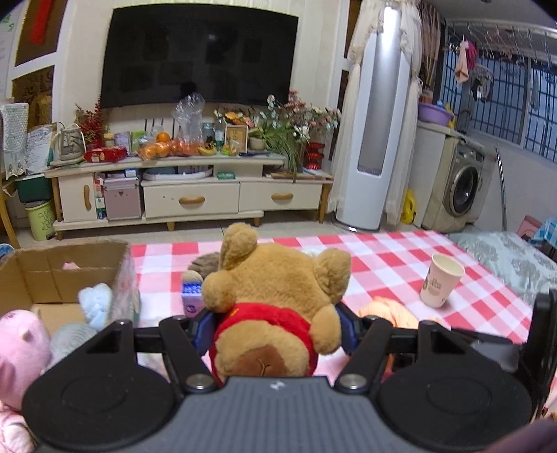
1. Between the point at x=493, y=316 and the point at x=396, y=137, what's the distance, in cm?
Approximately 129.3 centimeters.
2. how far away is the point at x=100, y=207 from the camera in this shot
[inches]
Approximately 45.1 inches.
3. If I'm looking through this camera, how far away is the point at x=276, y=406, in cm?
Approximately 5.3 centimeters.
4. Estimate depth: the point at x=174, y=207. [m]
Approximately 1.288 meters.
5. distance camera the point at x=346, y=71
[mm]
Approximately 1453 millimeters.
